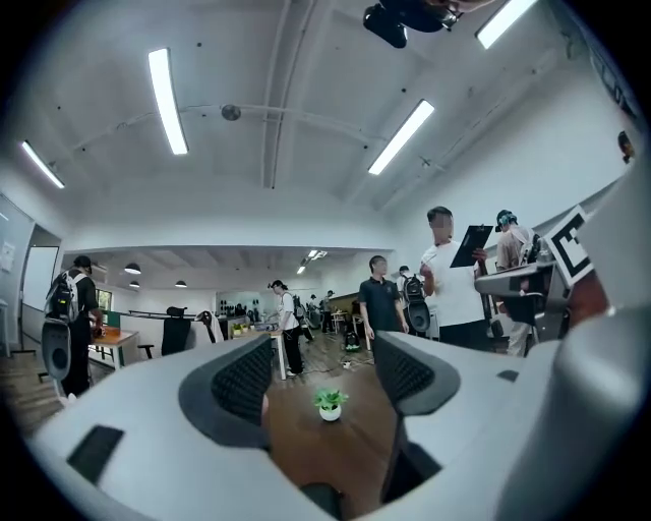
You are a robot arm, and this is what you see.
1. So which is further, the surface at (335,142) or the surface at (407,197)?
In terms of distance to the camera, between the surface at (335,142) and the surface at (407,197) the larger belongs to the surface at (407,197).
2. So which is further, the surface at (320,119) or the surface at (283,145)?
In terms of distance to the camera, between the surface at (320,119) and the surface at (283,145) the larger belongs to the surface at (283,145).
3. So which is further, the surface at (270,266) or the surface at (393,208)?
In terms of distance to the camera, between the surface at (270,266) and the surface at (393,208) the larger belongs to the surface at (270,266).
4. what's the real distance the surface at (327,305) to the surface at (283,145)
The Euclidean distance from the surface at (327,305) to the surface at (283,145) measures 517 centimetres.
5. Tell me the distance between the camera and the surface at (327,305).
The surface at (327,305) is at a depth of 569 centimetres.
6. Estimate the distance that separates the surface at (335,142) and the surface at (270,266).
Taking depth into account, the surface at (335,142) and the surface at (270,266) are 441 centimetres apart.
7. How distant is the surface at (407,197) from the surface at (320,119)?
A string stretched from the surface at (320,119) to the surface at (407,197) would measure 242 centimetres.
